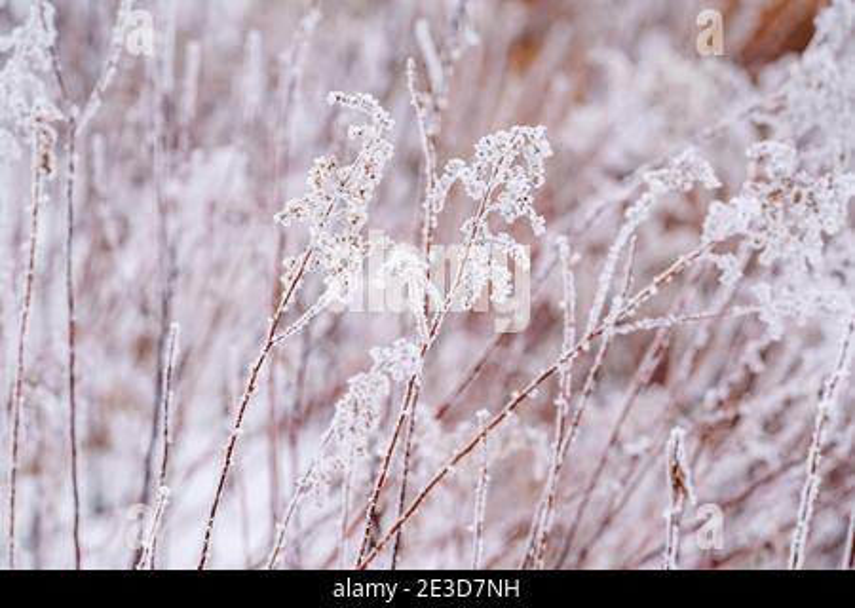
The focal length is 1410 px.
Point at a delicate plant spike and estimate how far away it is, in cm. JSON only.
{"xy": [677, 494], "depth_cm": 86.1}
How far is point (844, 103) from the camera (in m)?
1.046
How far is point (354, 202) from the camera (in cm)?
74.2
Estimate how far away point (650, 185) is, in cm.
92.9
